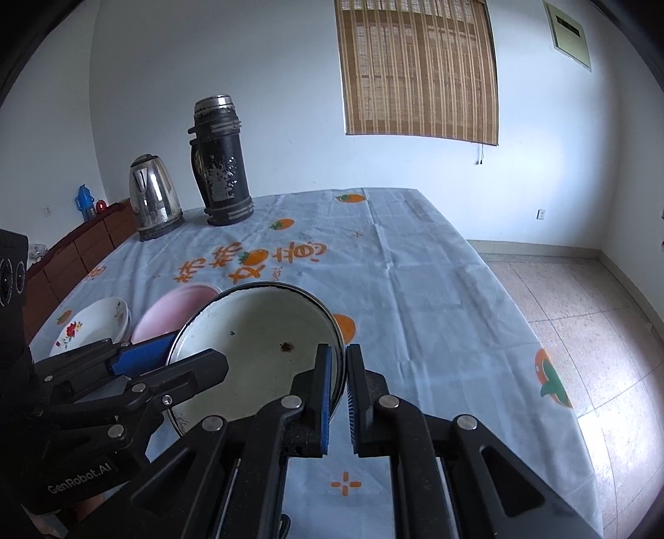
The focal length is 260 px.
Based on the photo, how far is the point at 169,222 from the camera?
2.023ft

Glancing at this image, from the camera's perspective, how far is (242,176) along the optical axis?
563mm

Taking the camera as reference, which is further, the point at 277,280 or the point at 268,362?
the point at 277,280

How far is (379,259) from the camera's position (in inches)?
15.68

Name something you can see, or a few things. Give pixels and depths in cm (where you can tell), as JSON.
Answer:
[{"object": "tiled floor", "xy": [581, 298]}, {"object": "tablecloth", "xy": [394, 269], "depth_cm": 37.4}, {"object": "black thermos", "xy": [222, 161], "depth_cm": 50.3}, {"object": "wooden cabinet", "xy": [70, 265]}, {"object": "steel kettle", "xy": [153, 199], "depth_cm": 56.1}]

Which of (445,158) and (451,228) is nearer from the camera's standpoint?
(451,228)

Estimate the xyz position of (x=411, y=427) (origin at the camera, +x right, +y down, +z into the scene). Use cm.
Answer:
(2.3, 4.2, 6.5)

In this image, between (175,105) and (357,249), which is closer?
(357,249)

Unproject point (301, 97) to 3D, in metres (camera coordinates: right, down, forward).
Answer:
(-0.230, -1.293, 1.394)

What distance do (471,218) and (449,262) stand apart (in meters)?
1.78

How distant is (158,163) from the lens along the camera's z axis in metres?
0.54

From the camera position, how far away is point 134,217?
0.58m

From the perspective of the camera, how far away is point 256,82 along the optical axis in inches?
51.62

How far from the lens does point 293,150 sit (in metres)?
1.63

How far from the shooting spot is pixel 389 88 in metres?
1.35

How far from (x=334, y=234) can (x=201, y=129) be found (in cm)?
40.8

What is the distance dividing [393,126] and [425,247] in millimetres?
1544

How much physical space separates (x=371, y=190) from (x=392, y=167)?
3.729 feet
